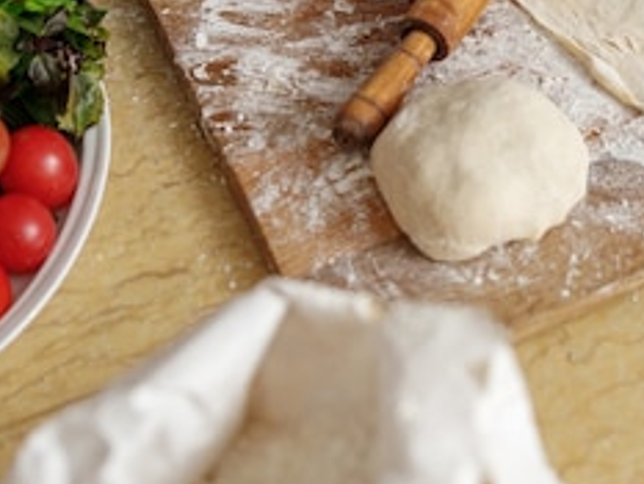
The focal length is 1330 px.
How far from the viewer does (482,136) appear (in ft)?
3.65

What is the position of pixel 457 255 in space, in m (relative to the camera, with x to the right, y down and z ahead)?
(0.11, 0.01, 1.12)

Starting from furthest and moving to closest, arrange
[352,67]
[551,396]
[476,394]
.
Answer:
1. [352,67]
2. [551,396]
3. [476,394]

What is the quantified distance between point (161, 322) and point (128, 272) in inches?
2.5

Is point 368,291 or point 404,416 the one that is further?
point 368,291

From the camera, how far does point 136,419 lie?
0.82 metres

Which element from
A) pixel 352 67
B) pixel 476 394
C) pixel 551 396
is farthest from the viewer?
pixel 352 67

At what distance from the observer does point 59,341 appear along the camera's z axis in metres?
1.16

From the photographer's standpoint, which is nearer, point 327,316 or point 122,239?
point 327,316

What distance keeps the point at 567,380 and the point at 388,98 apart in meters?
0.31

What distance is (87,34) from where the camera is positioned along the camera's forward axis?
4.07 feet

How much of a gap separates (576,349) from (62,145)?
0.48 meters

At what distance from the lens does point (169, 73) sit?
4.45 feet

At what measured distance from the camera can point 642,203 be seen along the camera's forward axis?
3.72 feet

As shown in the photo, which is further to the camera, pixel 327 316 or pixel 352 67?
pixel 352 67

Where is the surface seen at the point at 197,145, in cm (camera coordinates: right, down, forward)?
(-12, -9, 129)

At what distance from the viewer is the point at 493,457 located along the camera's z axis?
0.73m

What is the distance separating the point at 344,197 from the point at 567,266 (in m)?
0.21

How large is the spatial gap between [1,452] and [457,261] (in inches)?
15.5

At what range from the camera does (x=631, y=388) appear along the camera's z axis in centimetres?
105

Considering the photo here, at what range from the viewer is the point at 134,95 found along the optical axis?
1342mm

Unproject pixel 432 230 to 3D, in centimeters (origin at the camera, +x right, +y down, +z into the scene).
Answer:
(9, -1, 111)

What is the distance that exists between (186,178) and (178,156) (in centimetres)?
3
